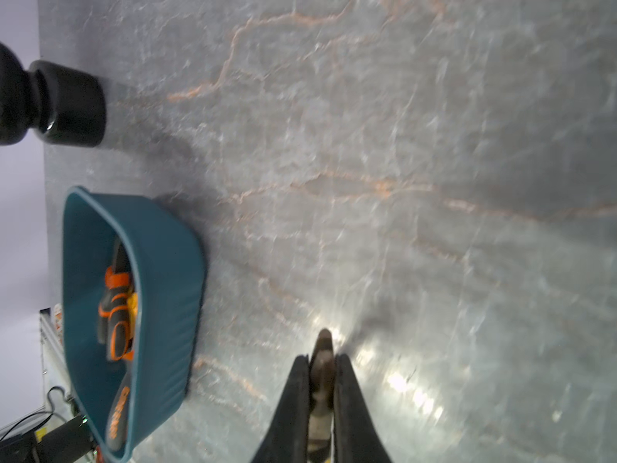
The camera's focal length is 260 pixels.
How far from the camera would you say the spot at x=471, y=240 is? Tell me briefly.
Roughly 0.132 meters.
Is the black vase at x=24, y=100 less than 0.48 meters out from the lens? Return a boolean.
True
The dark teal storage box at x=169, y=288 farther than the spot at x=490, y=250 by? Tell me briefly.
Depth difference is 0.092 meters.
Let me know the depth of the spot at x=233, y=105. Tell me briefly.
Depth: 0.213 meters.
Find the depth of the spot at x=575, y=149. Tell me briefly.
The spot at x=575, y=149 sits about 0.107 meters away.
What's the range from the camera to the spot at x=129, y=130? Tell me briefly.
Roughly 0.310 meters from the viewpoint.
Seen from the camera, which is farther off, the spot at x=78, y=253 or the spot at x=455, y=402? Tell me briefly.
The spot at x=78, y=253, I'd say.
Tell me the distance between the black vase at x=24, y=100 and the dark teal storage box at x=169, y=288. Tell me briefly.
The distance is about 0.264 meters.
